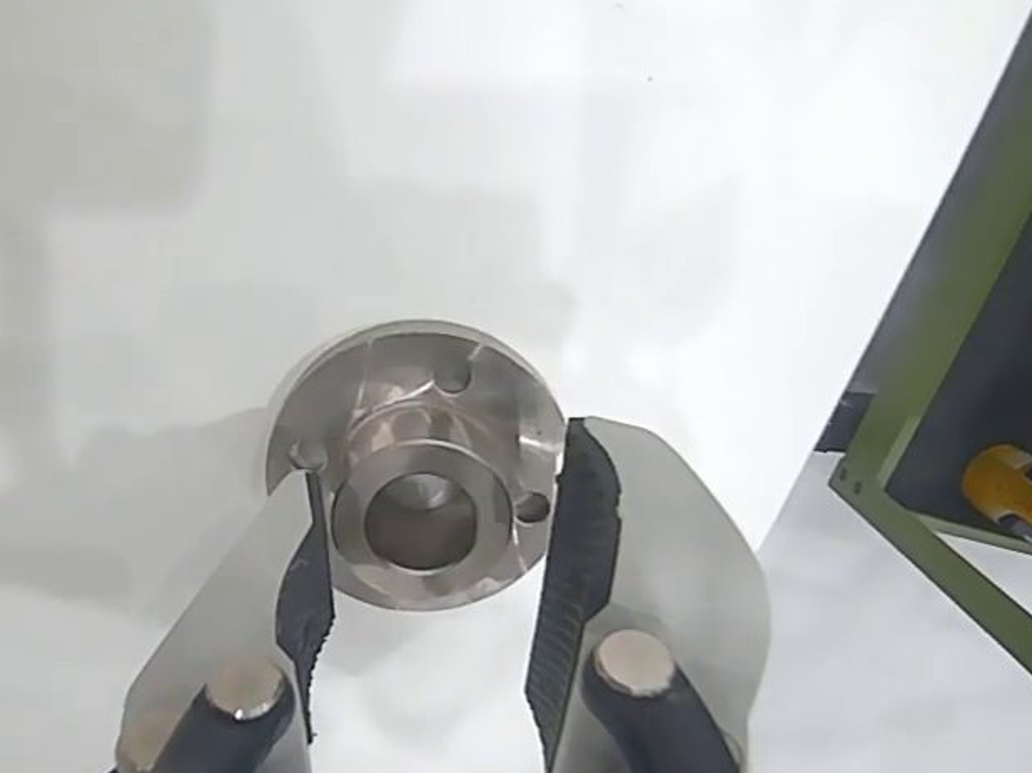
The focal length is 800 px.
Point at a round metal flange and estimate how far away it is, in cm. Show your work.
Position in the image: (431, 433)
Endpoints: (390, 606), (433, 322)
Size in pixels = sqrt((433 - 390)**2 + (606 - 322)**2) = 287 px
Physical size ~ 4.9 cm
Depth = focal length * physical size / size in pixels = 800 * 4.9 / 287 = 13.7 cm
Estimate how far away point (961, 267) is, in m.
0.621
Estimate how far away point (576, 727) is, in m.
0.085
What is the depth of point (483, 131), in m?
0.126
